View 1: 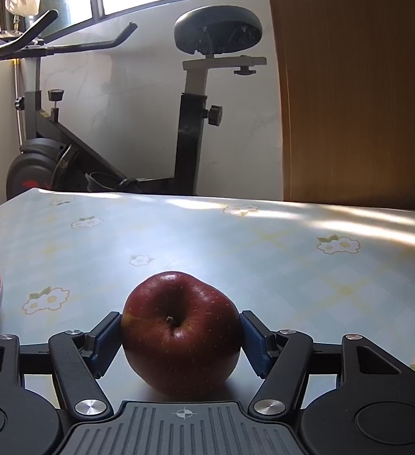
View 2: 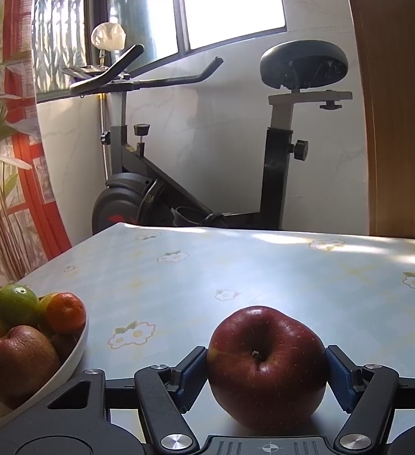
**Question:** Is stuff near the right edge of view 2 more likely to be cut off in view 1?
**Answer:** no

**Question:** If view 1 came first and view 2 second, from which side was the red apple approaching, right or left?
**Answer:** left

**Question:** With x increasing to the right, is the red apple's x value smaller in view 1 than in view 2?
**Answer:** yes

